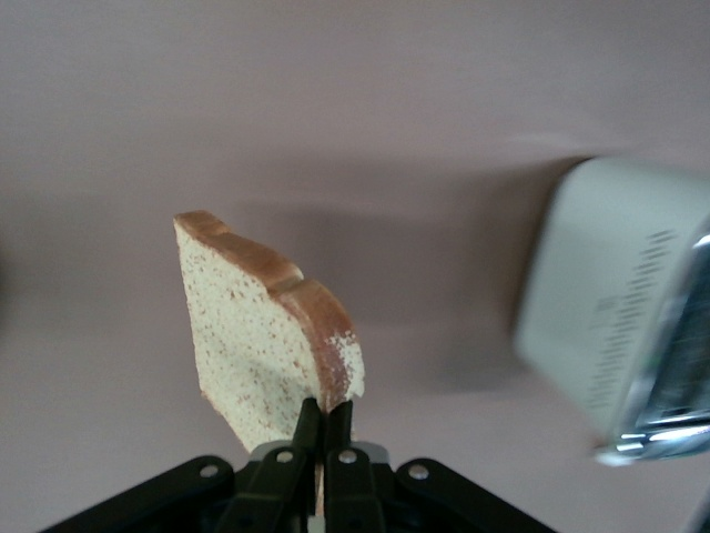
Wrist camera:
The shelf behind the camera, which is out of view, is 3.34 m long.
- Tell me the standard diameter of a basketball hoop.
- A standard basketball hoop is 18 inches (about 46 cm) in diameter.
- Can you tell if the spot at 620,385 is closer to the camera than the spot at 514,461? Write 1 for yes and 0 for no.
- 1
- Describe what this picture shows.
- A black gripper holds a slice of bread above a plain pale surface, with a white and shiny metallic appliance that looks like a toaster at the right.
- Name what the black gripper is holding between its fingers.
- A slice of bread
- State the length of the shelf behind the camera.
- The shelf behind the camera is 3.34 m long.
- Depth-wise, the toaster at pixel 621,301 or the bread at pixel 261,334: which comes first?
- The bread.
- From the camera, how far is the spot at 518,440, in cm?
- 59.9 centimetres.
